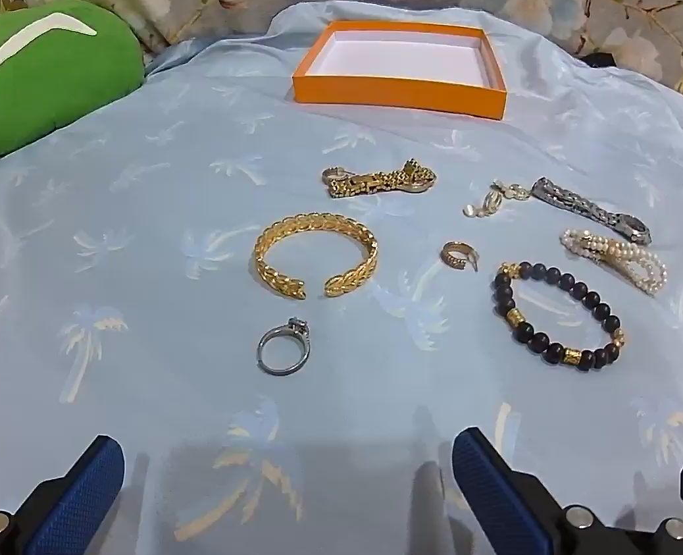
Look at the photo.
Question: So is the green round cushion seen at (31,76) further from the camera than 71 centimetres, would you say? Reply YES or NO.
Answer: NO.

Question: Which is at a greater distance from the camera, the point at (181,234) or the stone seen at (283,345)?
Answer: point at (181,234)

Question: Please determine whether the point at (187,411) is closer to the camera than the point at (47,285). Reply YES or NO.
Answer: YES.

